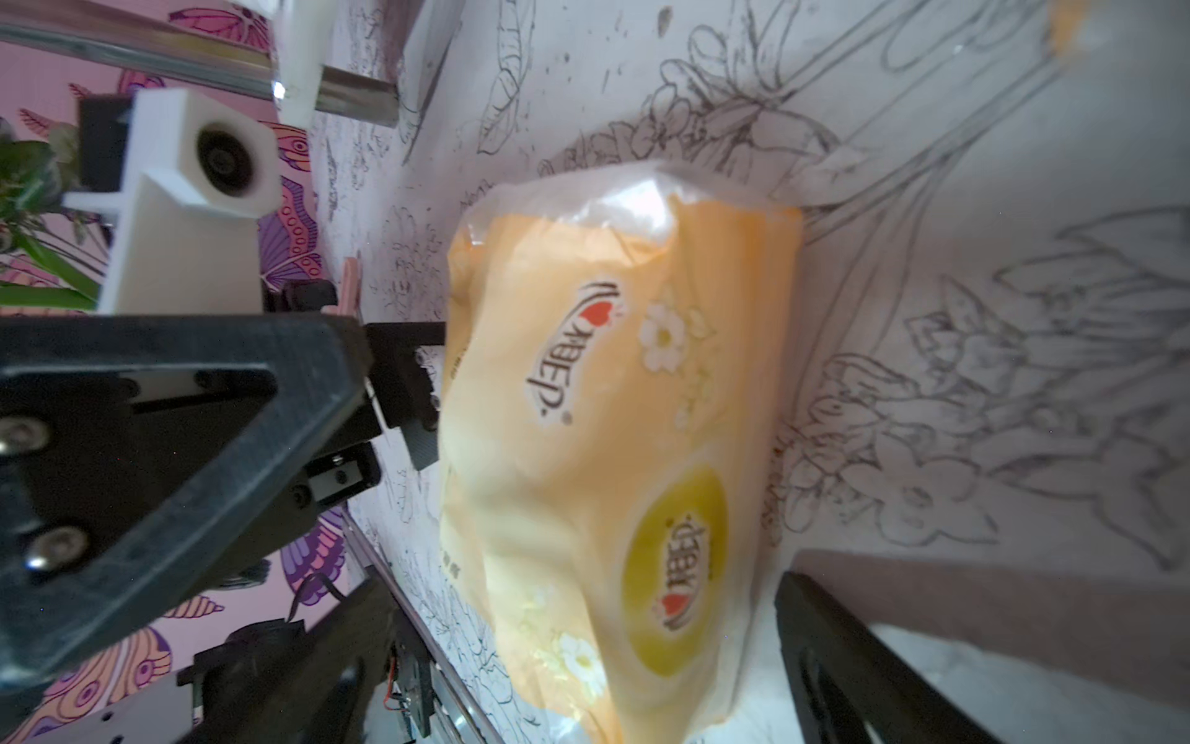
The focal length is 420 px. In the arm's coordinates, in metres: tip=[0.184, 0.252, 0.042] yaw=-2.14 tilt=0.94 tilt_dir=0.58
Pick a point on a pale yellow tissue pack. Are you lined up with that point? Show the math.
Pale yellow tissue pack: pixel (621, 274)
Spot straight below the gripper: (693, 544)
Offset right in the picture ≈ 0.012 m, after correcting for the viewing angle (in raw pixels, the point is left of the landing spot)
Offset up in the picture ≈ 0.068 m
Picture right, in the arm's axes = (cos(yaw), sin(yaw)) = (cos(-2.14), sin(-2.14)) = (-0.539, -0.842)
Picture up, in the arm's axes = (-sin(yaw), cos(yaw)) = (0.842, -0.539)
Move = offset right × picture right + offset up × picture up = 0.012 × (-0.539, -0.842) + 0.068 × (0.842, -0.539) = (0.051, -0.047) m
New position = tip + move = (0.184, 0.252) + (0.051, -0.047) = (0.235, 0.205) m
Distance to move = √(0.051² + (-0.047)²) = 0.069 m
Lined up (within 0.02 m)? 0.069 ≥ 0.02, so no
